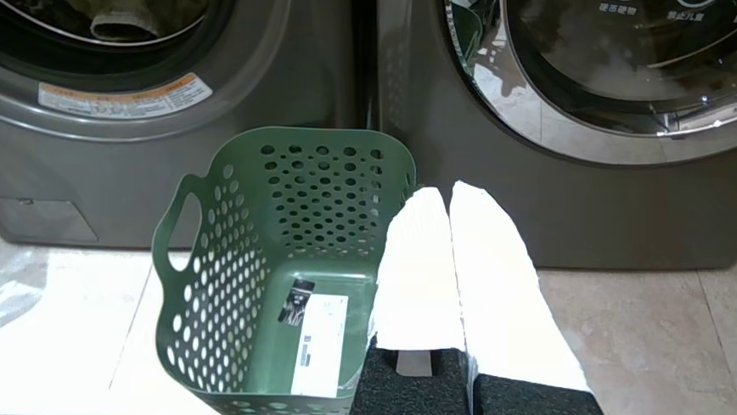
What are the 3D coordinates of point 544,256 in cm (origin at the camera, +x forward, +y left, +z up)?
(95.8, -31.5, -8.8)

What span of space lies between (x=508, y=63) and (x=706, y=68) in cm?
24.2

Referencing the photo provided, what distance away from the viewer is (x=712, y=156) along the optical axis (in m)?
0.739

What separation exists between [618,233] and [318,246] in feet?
1.682

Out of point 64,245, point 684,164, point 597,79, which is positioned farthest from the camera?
point 64,245

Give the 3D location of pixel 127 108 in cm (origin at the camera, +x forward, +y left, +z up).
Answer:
(79.4, 33.7, 13.9)

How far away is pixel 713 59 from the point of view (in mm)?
629

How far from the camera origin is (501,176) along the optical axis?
81.1 centimetres

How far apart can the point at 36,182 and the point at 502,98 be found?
2.387 ft

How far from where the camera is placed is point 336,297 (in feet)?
3.180

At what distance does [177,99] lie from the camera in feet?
2.578

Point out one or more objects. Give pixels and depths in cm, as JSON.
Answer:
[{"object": "laundry basket", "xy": [263, 274], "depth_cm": 94.7}]

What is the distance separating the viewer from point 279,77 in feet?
2.407

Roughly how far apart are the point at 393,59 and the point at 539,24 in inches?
7.15

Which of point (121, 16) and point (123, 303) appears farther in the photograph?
point (123, 303)

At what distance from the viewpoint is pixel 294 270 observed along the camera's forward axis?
0.991 metres

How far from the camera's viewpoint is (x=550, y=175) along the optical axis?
794 millimetres

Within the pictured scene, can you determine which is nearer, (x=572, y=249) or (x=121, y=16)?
(x=121, y=16)
